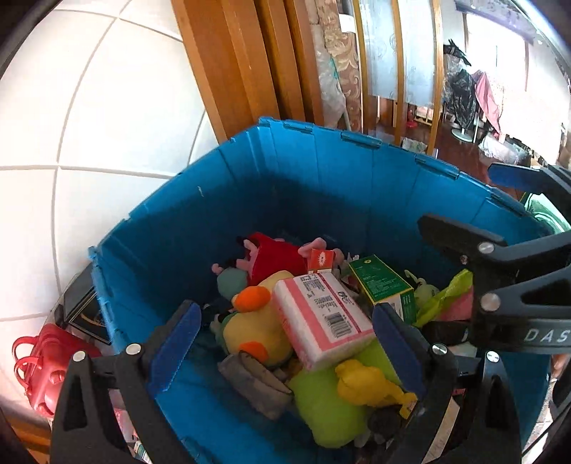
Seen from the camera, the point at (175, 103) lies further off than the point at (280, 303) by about 21.9 centimetres.
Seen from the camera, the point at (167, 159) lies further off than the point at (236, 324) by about 23.4 centimetres.
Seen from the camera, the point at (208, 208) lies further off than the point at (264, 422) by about 19.3 centimetres.
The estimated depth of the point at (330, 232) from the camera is 44.4 centimetres.
